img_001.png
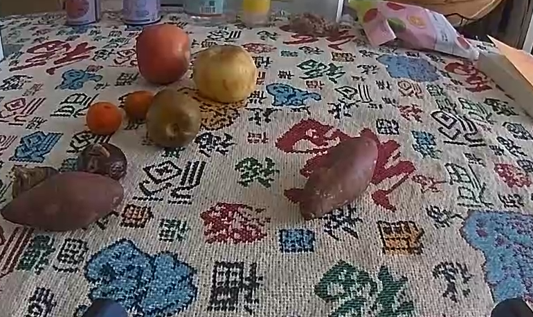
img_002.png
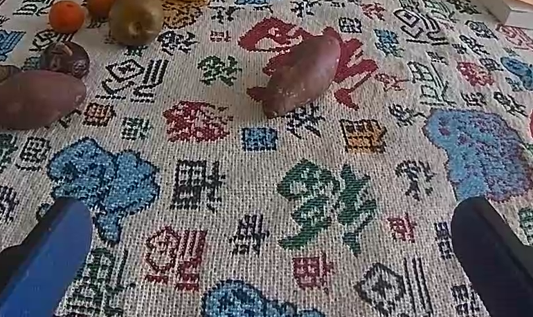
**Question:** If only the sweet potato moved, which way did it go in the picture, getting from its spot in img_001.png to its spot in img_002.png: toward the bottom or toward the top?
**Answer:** toward the top

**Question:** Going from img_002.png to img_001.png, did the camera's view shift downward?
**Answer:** no

